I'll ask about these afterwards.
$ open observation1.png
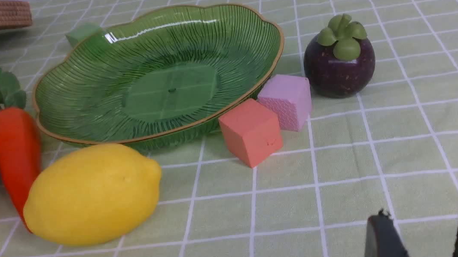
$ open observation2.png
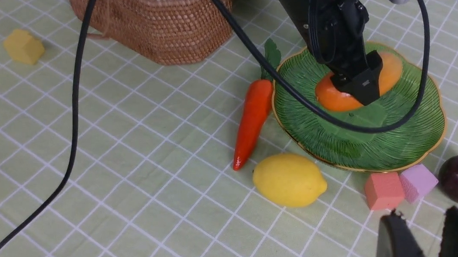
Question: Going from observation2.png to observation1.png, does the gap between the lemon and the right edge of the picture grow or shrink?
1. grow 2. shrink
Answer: 1. grow

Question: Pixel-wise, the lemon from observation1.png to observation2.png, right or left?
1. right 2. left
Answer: 1. right

